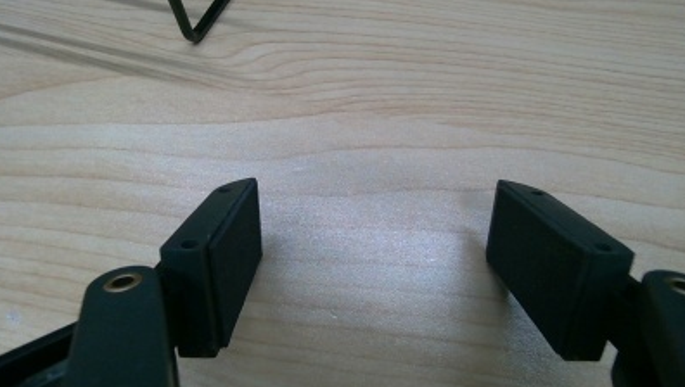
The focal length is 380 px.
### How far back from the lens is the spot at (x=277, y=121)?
0.128 meters.

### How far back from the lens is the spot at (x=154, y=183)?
0.117 meters.

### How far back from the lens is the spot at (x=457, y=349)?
0.094 meters.

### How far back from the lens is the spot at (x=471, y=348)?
0.095 meters.

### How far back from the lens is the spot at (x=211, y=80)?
0.137 meters.

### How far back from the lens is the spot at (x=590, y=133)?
0.126 meters.

